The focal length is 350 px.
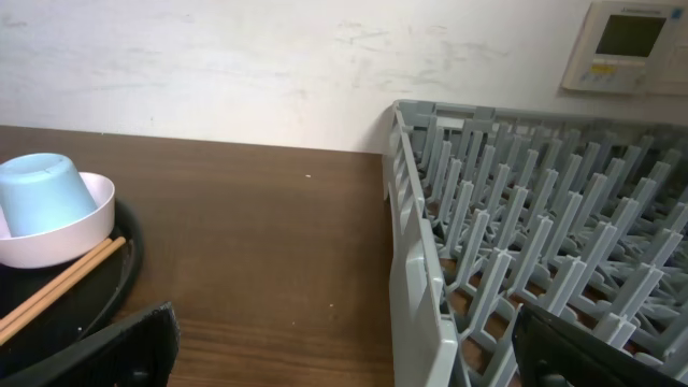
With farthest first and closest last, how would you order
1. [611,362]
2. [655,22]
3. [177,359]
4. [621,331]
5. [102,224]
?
1. [655,22]
2. [102,224]
3. [177,359]
4. [621,331]
5. [611,362]

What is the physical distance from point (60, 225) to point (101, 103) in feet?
1.19

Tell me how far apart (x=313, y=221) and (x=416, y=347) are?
24.2cm

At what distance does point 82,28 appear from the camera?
54.0 cm

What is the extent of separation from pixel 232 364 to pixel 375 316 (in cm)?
12.7

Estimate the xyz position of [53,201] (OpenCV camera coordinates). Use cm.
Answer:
(-26.2, 0.9, 31.5)

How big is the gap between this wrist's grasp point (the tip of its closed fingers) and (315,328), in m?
0.22

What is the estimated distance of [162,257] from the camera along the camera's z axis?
361 millimetres

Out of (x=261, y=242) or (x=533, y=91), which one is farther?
(x=533, y=91)

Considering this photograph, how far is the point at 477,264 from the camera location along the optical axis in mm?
354

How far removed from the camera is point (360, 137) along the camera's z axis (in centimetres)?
61.6

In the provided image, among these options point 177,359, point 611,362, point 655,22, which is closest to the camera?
point 611,362

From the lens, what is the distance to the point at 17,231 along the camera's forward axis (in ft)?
1.04

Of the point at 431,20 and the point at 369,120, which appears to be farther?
the point at 369,120

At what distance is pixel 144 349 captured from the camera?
8.1 centimetres

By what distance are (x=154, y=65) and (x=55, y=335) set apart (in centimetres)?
44.0

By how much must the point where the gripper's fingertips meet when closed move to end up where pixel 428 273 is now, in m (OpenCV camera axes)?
(0.054, 0.016, 0.121)

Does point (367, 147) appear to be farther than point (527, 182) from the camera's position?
Yes

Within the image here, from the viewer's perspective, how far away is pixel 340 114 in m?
0.60

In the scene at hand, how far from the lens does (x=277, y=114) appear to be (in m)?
0.60

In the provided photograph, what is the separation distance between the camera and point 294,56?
0.55m

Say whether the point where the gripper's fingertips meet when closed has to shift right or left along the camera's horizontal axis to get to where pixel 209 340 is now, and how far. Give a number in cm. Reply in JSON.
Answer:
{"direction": "left", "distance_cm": 10.7}

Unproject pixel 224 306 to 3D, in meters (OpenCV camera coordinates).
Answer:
(-0.105, 0.103, 0.312)

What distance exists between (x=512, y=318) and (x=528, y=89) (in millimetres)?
430

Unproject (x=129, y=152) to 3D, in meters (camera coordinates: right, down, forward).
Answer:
(-0.346, -0.065, 0.567)

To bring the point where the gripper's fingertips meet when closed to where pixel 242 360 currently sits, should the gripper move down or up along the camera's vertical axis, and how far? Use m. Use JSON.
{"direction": "down", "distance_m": 0.096}

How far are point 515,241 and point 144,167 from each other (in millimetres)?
527
